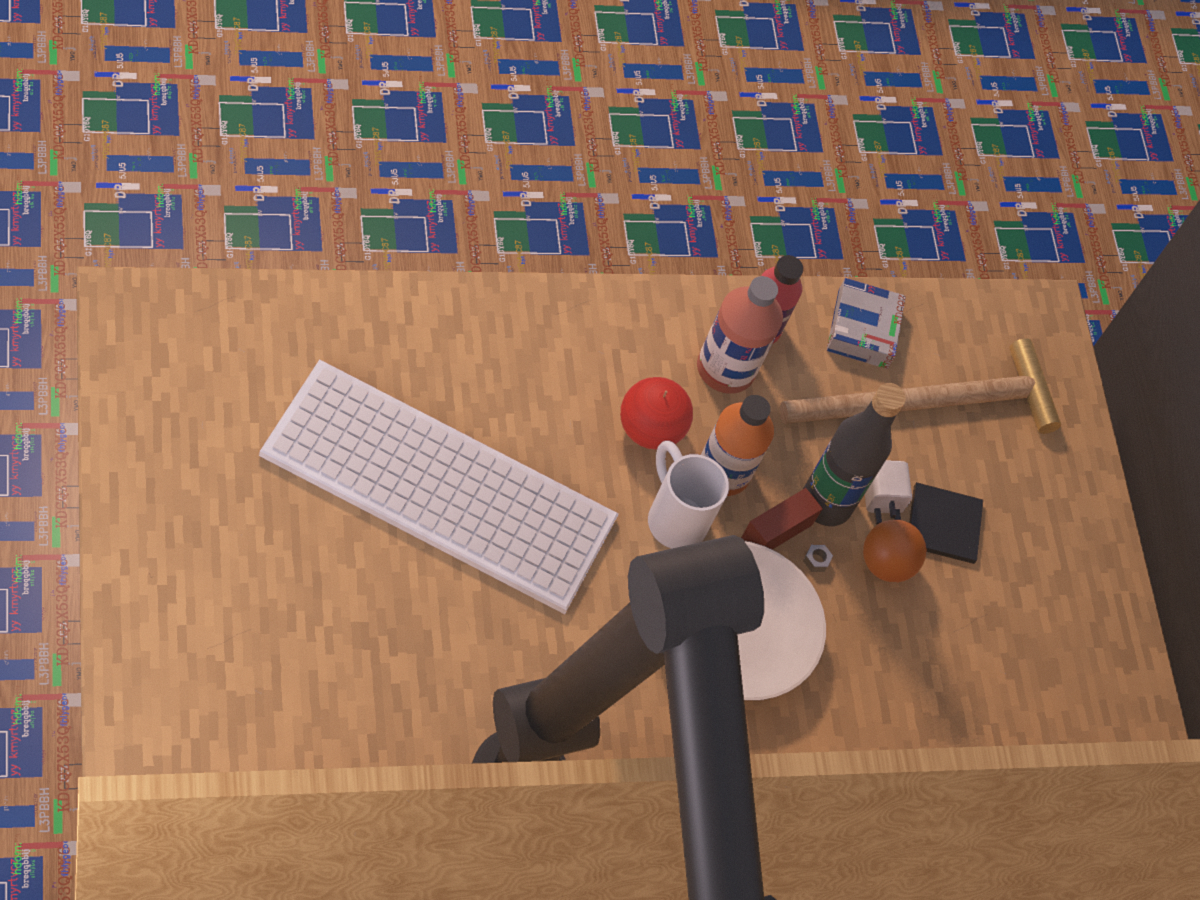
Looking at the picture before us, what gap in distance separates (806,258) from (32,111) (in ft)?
3.762

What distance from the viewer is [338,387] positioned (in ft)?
8.289

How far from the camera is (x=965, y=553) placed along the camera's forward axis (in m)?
2.591

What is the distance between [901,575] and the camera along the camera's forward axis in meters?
2.525

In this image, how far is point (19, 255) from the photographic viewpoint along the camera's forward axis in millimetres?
3303

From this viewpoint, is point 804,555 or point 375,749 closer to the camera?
point 375,749

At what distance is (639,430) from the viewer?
2538mm

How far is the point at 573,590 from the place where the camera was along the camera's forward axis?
8.101ft

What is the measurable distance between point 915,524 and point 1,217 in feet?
4.728

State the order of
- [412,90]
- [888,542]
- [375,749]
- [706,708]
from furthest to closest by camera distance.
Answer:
[412,90] > [888,542] > [375,749] > [706,708]

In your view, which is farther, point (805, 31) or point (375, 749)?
point (805, 31)

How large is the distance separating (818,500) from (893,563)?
0.106 m

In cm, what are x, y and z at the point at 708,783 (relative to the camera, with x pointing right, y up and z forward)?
(8.0, -24.5, 175.7)

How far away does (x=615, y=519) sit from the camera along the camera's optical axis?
252.2cm

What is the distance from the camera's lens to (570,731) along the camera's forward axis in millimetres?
2142

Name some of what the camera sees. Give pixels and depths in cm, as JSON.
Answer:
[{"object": "tile", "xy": [947, 521], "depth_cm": 260.6}, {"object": "nut", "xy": [820, 552], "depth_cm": 255.8}]

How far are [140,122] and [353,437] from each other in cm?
112.9

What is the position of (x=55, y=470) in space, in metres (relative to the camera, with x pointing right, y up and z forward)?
(-0.718, -0.027, 3.157)
